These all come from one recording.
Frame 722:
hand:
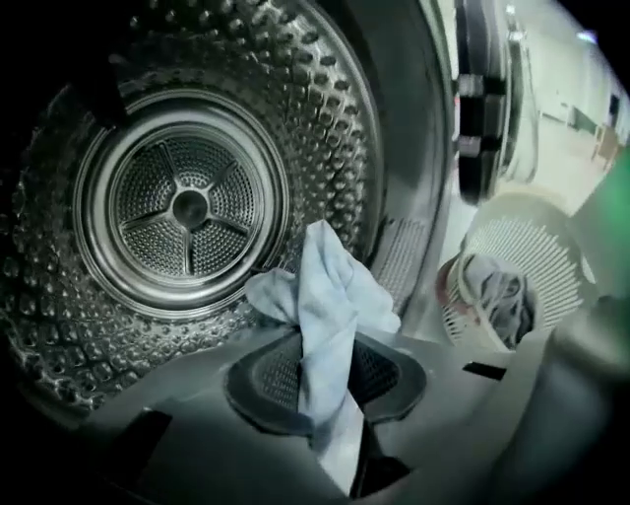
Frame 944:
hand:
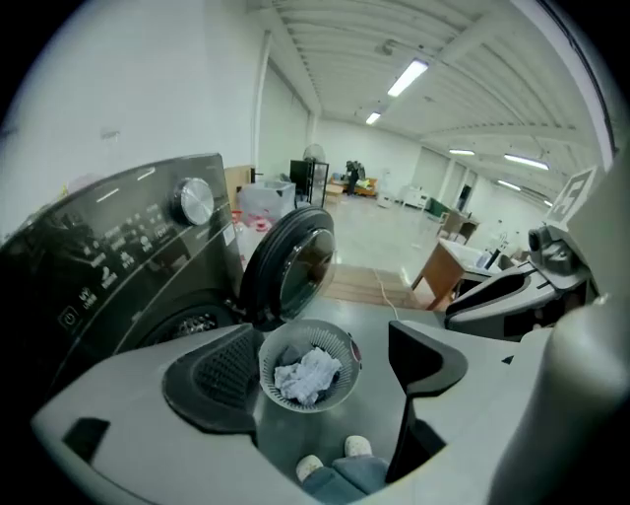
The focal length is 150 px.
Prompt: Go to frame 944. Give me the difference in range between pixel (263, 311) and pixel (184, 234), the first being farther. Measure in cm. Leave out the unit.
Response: 22.1

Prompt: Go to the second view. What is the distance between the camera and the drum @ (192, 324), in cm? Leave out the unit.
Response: 19.9

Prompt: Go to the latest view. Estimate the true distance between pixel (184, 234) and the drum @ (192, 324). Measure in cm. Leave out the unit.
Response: 15.8

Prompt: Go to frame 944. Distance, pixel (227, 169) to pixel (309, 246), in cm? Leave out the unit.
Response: 132.7

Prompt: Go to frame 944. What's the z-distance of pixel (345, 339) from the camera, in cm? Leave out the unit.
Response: 55.2

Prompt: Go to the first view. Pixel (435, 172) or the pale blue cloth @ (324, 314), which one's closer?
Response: pale blue cloth @ (324, 314)

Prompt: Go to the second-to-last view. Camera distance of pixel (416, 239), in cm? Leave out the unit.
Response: 17.5

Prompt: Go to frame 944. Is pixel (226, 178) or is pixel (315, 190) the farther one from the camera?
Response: pixel (315, 190)

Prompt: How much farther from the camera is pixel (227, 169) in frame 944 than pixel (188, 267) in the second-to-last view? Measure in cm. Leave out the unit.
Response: 83.6

